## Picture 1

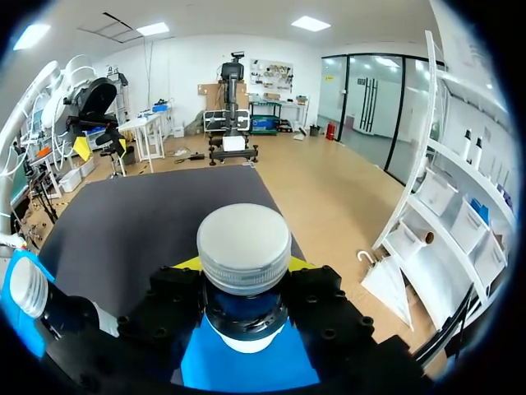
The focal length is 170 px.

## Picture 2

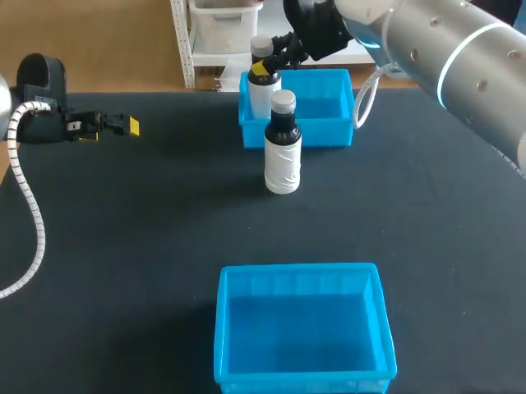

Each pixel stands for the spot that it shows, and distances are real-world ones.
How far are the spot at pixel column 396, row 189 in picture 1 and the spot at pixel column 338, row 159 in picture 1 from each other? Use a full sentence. The spot at pixel column 396, row 189 in picture 1 and the spot at pixel column 338, row 159 in picture 1 sit about 120 cm from each other.
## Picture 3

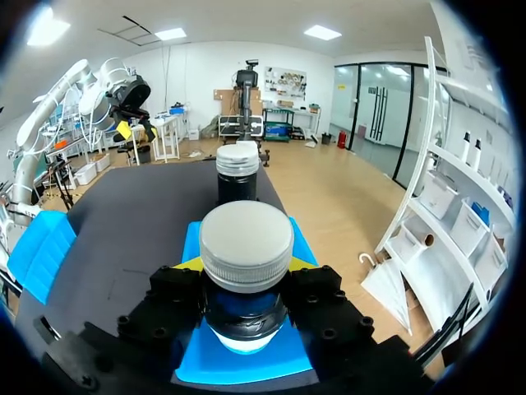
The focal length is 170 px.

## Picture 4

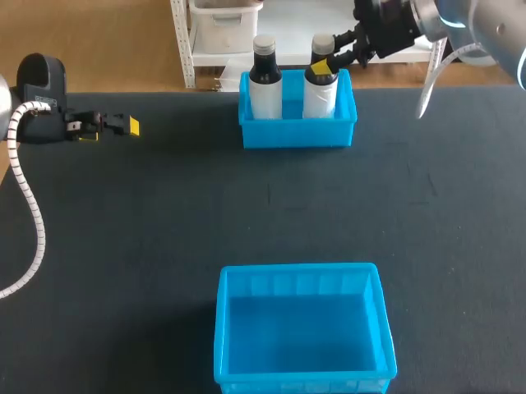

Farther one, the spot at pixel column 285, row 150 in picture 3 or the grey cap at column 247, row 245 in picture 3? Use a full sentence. Between the spot at pixel column 285, row 150 in picture 3 and the grey cap at column 247, row 245 in picture 3, the greater distance from the camera belongs to the spot at pixel column 285, row 150 in picture 3.
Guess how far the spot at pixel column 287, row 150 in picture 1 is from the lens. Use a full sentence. The spot at pixel column 287, row 150 in picture 1 appears at a camera distance of 290 cm.
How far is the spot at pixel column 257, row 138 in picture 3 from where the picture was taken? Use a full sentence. The camera is separated from the spot at pixel column 257, row 138 in picture 3 by 364 cm.
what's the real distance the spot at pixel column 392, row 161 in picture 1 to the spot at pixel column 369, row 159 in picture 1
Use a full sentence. The real-world distance between the spot at pixel column 392, row 161 in picture 1 and the spot at pixel column 369, row 159 in picture 1 is approximately 59 cm.
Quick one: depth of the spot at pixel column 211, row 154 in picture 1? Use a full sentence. The z-distance from the camera to the spot at pixel column 211, row 154 in picture 1 is 229 cm.
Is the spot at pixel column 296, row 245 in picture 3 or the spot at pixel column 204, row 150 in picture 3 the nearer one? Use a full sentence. When the spot at pixel column 296, row 245 in picture 3 and the spot at pixel column 204, row 150 in picture 3 are compared by distance to the camera, the closer is the spot at pixel column 296, row 245 in picture 3.
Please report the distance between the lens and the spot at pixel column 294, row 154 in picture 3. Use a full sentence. Relative to the camera, the spot at pixel column 294, row 154 in picture 3 sits at a depth of 307 cm.
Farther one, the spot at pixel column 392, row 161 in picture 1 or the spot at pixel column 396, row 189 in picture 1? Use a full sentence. Comparing how far the spot at pixel column 392, row 161 in picture 1 and the spot at pixel column 396, row 189 in picture 1 are from the camera, the farther is the spot at pixel column 392, row 161 in picture 1.
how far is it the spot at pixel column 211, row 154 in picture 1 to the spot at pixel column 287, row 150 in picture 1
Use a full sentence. The direct distance between the spot at pixel column 211, row 154 in picture 1 and the spot at pixel column 287, row 150 in picture 1 works out to 133 cm.
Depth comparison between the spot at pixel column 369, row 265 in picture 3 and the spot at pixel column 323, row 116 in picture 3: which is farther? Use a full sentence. Between the spot at pixel column 369, row 265 in picture 3 and the spot at pixel column 323, row 116 in picture 3, the greater distance from the camera belongs to the spot at pixel column 323, row 116 in picture 3.
